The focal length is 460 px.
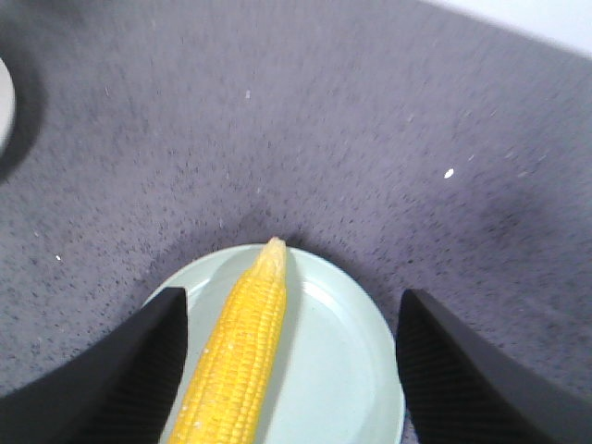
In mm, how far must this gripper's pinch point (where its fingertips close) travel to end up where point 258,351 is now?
173

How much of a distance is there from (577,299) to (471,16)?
0.950 ft

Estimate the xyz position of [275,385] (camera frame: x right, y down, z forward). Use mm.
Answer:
(-13, 118, 306)

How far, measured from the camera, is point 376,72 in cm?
43.7

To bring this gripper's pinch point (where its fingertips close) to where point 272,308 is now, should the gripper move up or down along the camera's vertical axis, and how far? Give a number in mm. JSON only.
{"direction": "down", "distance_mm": 35}

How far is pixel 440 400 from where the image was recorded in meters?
0.091

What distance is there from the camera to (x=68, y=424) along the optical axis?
6.1 centimetres

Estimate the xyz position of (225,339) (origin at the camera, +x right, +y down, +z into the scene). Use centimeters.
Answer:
(-4.3, 8.1, 28.3)

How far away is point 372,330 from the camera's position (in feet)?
1.020

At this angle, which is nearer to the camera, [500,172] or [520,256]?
[520,256]

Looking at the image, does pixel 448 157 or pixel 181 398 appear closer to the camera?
pixel 181 398

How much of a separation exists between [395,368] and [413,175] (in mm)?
164

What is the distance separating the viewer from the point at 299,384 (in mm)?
309

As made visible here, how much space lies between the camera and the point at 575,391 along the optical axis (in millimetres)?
306

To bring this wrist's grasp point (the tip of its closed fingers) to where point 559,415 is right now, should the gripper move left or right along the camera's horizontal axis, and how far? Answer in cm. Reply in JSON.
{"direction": "right", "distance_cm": 3.8}

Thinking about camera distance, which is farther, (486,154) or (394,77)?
(394,77)

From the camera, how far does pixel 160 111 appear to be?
0.425 metres

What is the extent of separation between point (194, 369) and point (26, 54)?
1.227 ft

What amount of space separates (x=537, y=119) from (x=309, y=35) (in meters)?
0.228

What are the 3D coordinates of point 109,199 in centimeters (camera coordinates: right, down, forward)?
(-15.5, -0.7, 38.6)

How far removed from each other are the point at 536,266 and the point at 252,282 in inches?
8.50

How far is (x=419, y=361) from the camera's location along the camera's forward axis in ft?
0.337

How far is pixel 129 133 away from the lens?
41.5 cm

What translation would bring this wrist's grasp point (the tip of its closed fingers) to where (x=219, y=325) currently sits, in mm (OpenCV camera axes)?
(-48, 45, 175)

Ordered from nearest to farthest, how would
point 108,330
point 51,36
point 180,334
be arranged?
1. point 180,334
2. point 108,330
3. point 51,36

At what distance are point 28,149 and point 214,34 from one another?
0.676 feet

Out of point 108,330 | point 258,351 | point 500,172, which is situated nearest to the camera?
point 258,351
